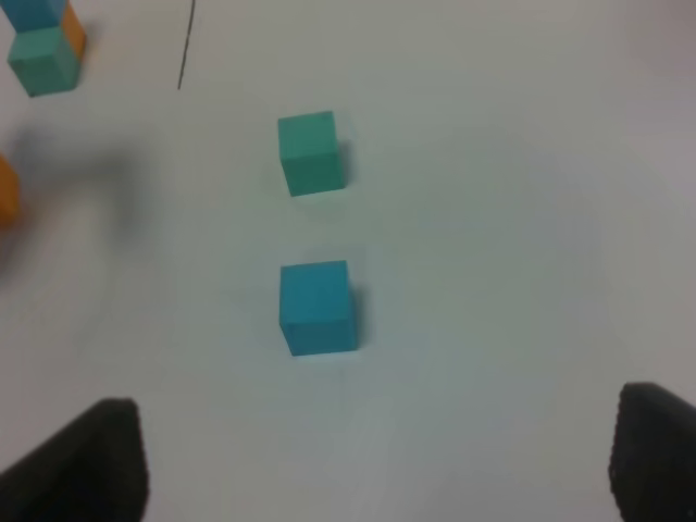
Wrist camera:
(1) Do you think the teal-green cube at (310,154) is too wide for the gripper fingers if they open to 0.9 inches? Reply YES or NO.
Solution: YES.
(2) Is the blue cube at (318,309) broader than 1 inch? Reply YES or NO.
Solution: YES.
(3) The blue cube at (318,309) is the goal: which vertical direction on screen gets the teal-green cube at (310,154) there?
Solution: Down.
